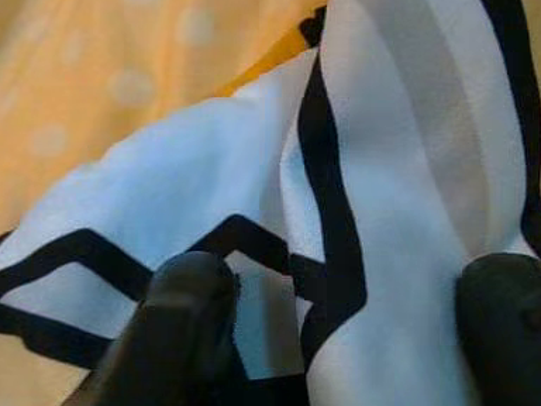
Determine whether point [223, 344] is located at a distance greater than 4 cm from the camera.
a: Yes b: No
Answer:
a
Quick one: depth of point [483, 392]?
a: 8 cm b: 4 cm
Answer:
a
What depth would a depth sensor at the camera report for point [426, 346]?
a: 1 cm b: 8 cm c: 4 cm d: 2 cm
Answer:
b
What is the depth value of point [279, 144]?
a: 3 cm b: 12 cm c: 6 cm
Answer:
b
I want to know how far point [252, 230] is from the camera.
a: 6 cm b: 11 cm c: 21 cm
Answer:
b
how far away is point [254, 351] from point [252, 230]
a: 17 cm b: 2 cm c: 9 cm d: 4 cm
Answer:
b
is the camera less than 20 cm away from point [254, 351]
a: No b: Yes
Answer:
b
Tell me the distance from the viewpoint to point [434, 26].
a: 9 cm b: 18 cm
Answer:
a
